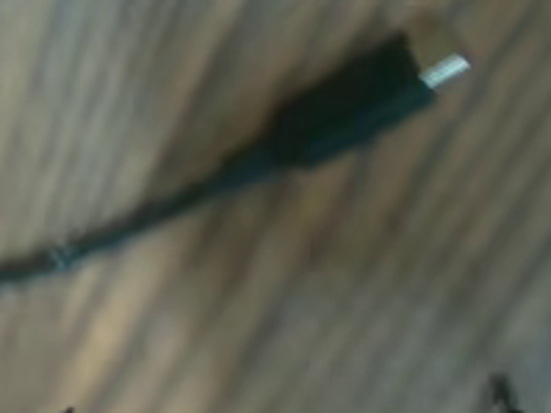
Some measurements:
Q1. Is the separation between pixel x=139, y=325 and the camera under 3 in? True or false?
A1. False.

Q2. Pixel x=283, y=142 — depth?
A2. 13.9 cm or so.

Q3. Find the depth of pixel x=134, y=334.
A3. Depth: 16.0 cm.

